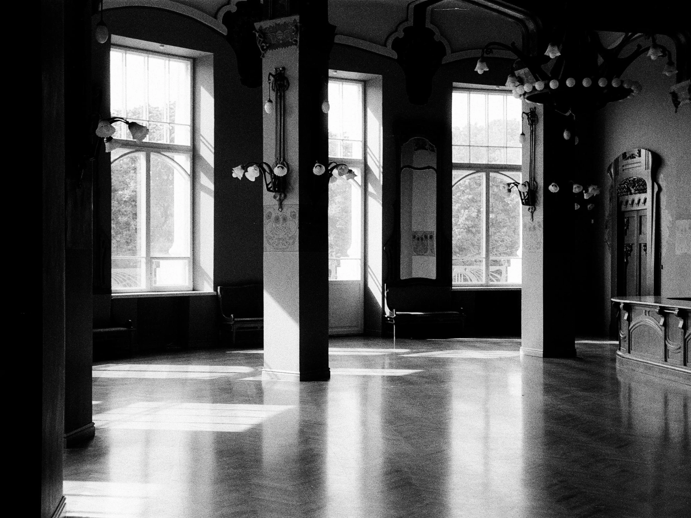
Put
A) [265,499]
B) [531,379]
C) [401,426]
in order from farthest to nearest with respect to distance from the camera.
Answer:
[531,379] → [401,426] → [265,499]

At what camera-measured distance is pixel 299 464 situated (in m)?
5.22

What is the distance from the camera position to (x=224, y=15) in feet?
38.6

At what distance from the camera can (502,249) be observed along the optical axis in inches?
558

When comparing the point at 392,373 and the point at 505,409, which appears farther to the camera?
the point at 392,373

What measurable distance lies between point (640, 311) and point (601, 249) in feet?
15.0

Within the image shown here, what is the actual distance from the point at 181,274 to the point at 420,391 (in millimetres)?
5348

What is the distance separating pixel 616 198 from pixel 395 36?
4.76m

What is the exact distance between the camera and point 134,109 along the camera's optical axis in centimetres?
1151

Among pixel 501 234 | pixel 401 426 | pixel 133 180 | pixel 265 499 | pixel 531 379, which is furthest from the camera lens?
pixel 501 234

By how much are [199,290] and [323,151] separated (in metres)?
4.11

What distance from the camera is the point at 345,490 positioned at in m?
4.64

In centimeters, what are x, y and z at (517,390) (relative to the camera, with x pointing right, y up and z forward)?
(183, -140, 814)

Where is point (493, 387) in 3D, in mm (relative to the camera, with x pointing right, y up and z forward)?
(1599, -1396, 8263)

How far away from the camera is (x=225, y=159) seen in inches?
469

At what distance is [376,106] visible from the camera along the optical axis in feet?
43.6

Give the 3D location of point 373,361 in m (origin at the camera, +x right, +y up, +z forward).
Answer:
(0.37, -1.37, 10.22)

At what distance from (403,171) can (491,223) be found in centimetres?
211

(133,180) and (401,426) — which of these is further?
(133,180)

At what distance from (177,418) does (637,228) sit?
8.97m

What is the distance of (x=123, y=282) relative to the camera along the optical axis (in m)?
11.4

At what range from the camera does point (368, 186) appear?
13388mm

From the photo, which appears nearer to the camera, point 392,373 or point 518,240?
point 392,373
